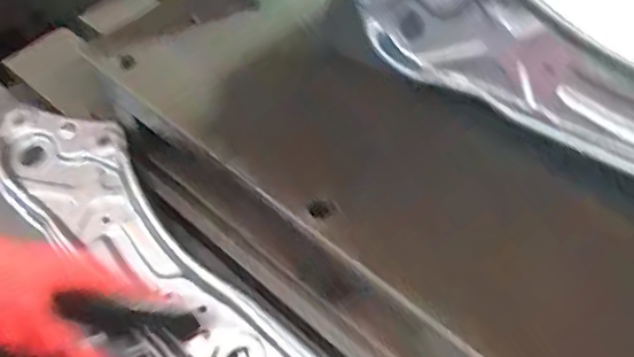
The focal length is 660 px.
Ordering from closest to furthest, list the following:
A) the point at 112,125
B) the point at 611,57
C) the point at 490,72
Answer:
the point at 611,57 → the point at 490,72 → the point at 112,125

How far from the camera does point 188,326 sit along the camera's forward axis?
16.71 inches

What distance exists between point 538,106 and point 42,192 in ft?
1.51

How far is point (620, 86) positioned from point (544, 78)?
50 mm

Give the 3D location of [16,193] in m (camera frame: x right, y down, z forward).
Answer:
(-0.288, 0.014, 0.636)

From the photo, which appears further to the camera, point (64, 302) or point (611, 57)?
point (611, 57)

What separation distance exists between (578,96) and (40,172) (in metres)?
0.49

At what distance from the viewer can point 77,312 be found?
0.36 m

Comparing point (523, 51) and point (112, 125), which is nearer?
point (523, 51)

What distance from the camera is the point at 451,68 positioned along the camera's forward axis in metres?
0.51

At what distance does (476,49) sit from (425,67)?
44 millimetres

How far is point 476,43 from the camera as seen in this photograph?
1.589 feet

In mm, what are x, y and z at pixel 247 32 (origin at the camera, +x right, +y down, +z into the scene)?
(-68, -142, 640)

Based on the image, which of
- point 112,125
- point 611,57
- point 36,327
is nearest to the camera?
point 36,327

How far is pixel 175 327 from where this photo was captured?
1.382 feet

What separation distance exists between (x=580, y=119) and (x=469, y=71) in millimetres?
92

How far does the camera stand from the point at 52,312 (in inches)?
13.93

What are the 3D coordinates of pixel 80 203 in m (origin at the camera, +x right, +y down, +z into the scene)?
(-0.222, 0.023, 0.622)

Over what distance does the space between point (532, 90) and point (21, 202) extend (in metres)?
0.48

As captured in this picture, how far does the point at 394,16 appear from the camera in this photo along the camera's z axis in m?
0.52

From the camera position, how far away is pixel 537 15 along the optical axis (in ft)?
1.47

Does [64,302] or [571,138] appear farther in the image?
[571,138]

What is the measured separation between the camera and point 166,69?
2.088 feet
